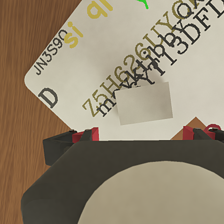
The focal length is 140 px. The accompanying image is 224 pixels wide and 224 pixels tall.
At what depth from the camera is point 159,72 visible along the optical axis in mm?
165

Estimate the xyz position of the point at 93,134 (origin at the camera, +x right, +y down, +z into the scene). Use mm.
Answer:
(-17, 21, 130)

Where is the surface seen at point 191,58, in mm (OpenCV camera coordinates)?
(94, -63, 155)

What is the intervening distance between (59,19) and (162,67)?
14.1 cm

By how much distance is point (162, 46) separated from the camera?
16.0cm

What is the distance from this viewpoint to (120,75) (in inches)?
6.86

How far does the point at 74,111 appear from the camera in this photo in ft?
0.633

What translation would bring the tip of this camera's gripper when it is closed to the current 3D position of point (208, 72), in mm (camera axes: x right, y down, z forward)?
(83, -71, 7)

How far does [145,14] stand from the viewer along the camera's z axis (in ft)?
0.519

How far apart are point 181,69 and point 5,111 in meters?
0.246

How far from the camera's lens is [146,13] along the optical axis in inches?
6.22

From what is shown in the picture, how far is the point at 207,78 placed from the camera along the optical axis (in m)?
0.155

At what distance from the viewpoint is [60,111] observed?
0.197 metres

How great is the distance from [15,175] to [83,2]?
0.856ft

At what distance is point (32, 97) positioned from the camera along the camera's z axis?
8.02 inches

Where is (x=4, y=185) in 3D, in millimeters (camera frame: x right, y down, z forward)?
(-166, 114, 236)

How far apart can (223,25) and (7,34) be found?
0.870 ft

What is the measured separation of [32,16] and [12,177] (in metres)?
0.232

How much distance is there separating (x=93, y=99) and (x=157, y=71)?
0.292 ft
